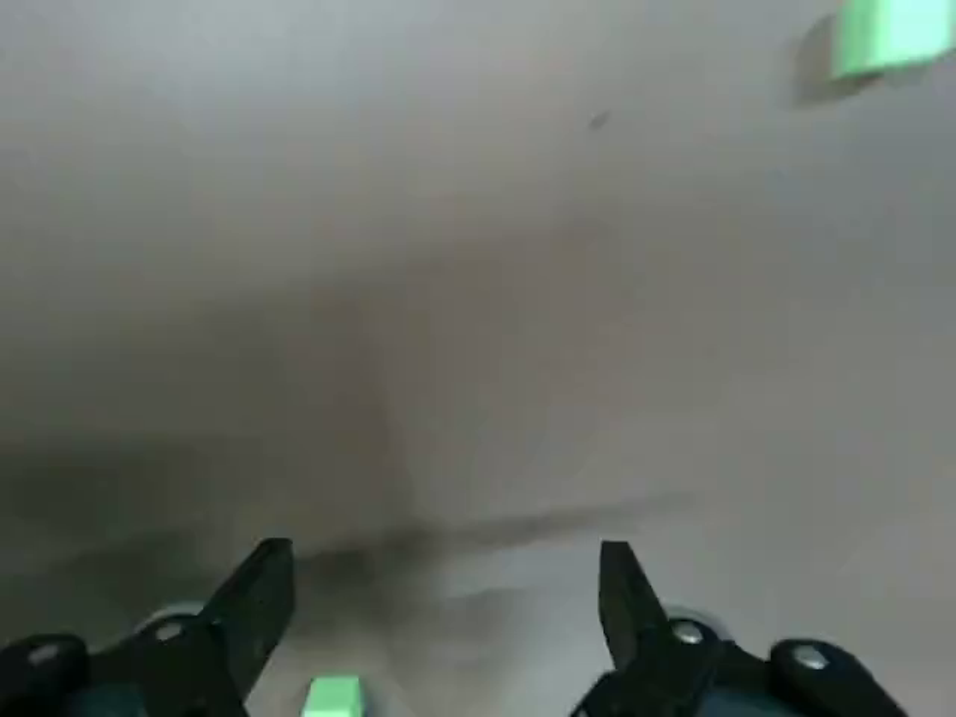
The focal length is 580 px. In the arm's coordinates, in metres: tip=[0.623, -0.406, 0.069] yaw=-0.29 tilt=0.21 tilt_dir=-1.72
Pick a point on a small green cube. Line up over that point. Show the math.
Small green cube: at (333, 695)
Going straight down, the gripper lands at: (456, 442)
Error right in the picture ≈ -0.052 m
Error up in the picture ≈ -0.108 m
Picture right, in the arm's axes = (cos(yaw), sin(yaw)) = (cos(-0.29), sin(-0.29)) = (0.958, -0.286)
Picture up, in the arm's axes = (-sin(yaw), cos(yaw)) = (0.286, 0.958)
Move = error right × picture right + error up × picture up = -0.052 × (0.958, -0.286) + (-0.108) × (0.286, 0.958) = (-0.081, -0.089) m
Target = tip + move = (0.623, -0.406) + (-0.081, -0.089) = (0.542, -0.495) m
Length of the move = √((-0.081)² + (-0.089)²) = 0.120 m
Lined up to begin with (within 0.02 m)? 0.120 ≥ 0.02, so no
